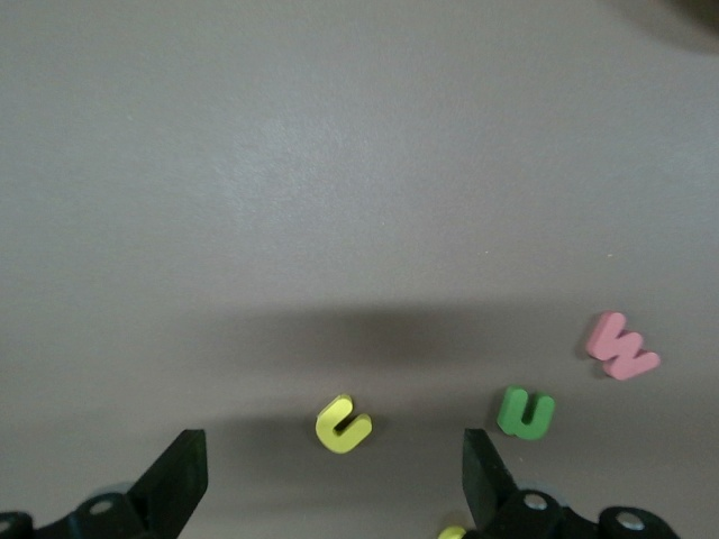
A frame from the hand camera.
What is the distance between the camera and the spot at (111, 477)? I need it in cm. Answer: approx. 22.3 cm
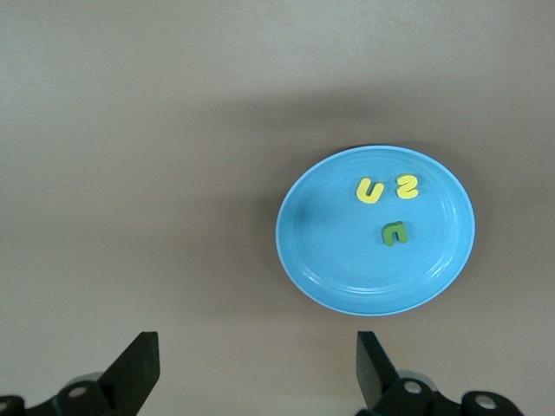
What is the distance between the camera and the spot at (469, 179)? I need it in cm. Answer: approx. 33.0 cm
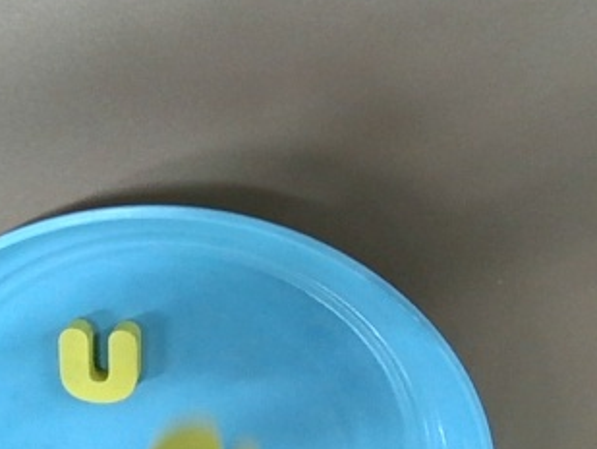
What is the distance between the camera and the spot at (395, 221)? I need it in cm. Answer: approx. 22.6 cm
